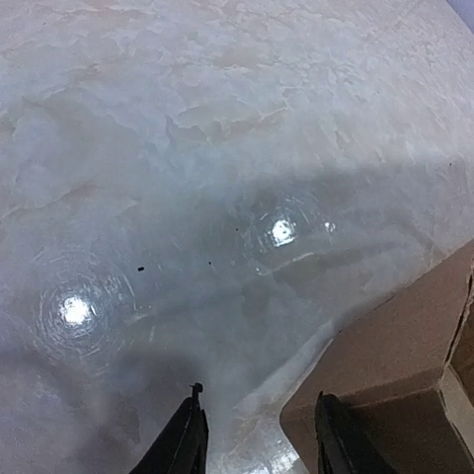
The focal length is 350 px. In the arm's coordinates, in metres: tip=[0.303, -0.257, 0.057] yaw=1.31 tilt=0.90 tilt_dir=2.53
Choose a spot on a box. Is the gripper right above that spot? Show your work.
Box: pixel (437, 369)
Where the gripper would land: (212, 397)
Offset right in the picture ≈ 0.026 m
Offset up in the picture ≈ 0.009 m
Picture right, in the arm's axes = (cos(yaw), sin(yaw)) = (cos(1.31), sin(1.31)) = (0.258, 0.966)
Picture up, in the arm's axes = (-sin(yaw), cos(yaw)) = (-0.966, 0.258)
Move = offset right × picture right + offset up × picture up = 0.026 × (0.258, 0.966) + 0.009 × (-0.966, 0.258) = (-0.002, 0.027) m
Goal = tip + move = (0.303, -0.257) + (-0.002, 0.027) = (0.301, -0.230) m
Distance to move = √((-0.002)² + 0.027²) = 0.027 m
Lined up (within 0.02 m)? 0.027 ≥ 0.02, so no
